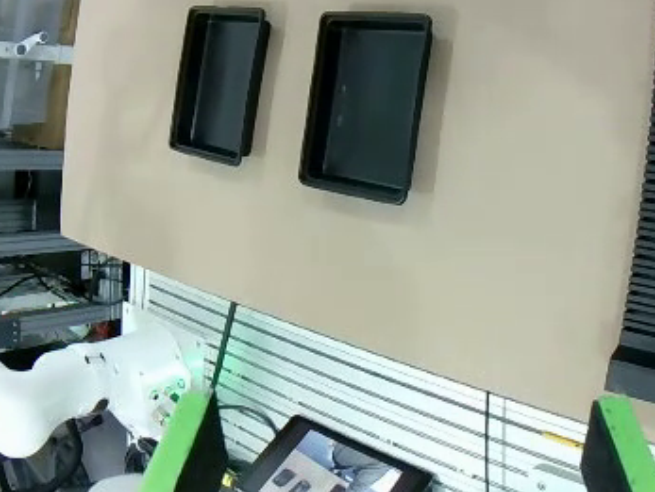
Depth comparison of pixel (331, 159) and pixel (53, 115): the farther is pixel (53, 115).
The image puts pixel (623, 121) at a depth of 54.1 centimetres.
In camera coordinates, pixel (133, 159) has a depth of 98.1 centimetres.
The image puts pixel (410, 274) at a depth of 69.3 centimetres.
